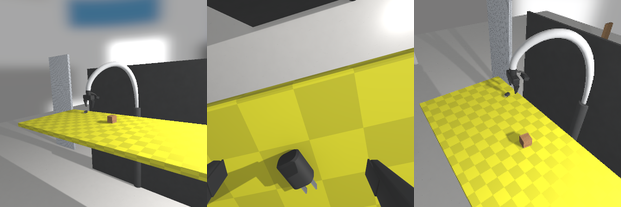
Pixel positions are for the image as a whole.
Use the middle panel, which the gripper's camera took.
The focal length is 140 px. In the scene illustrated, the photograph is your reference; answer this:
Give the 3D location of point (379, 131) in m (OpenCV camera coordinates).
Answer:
(0.070, 0.029, 0.144)

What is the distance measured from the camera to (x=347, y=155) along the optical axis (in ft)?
0.507

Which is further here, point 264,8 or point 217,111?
point 264,8

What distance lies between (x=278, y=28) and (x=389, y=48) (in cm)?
72.7

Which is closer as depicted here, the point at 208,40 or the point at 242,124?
the point at 242,124

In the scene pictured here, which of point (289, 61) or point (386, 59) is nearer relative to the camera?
point (386, 59)

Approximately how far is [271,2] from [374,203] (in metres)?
0.755

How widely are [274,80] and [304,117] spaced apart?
905mm

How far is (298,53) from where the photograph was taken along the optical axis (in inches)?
36.61

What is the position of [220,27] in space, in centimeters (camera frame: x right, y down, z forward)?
(-56.7, -48.1, 88.1)

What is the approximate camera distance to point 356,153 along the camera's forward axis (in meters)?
0.153

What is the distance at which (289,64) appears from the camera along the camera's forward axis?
95.4 cm

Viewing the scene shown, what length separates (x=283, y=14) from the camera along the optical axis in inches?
31.92

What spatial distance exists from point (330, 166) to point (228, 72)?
104.6 centimetres

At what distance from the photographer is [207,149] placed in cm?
15.3

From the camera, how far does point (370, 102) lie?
0.440ft

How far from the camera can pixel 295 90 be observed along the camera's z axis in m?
0.131

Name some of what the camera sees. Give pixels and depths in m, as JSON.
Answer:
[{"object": "plug", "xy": [296, 170], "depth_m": 0.135}]
